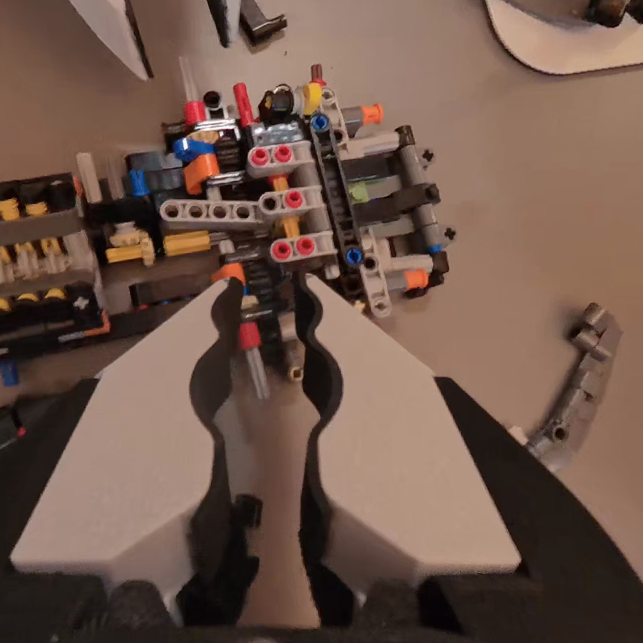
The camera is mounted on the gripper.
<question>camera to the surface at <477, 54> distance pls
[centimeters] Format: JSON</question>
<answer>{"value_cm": 23.3}</answer>
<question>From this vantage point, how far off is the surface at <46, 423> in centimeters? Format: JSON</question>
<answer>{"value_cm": 7.8}</answer>
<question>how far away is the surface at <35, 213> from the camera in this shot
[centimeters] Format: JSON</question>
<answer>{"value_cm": 13.8}</answer>
